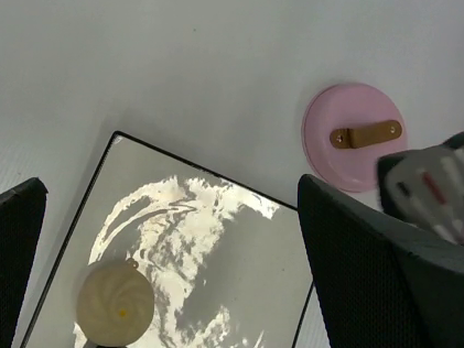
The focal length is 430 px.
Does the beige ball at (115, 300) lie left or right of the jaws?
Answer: With the gripper as reference, the beige ball at (115, 300) sits to the left.
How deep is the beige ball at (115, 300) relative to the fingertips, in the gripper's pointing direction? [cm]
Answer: Moving straight along its axis, the tool tip reaches the level of the beige ball at (115, 300) after 2.4 cm.
